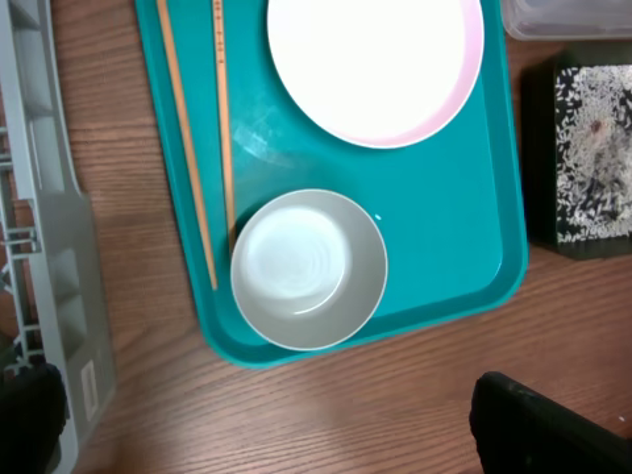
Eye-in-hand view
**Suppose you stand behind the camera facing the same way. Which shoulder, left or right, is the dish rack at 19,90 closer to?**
left

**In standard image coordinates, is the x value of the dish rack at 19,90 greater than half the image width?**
no

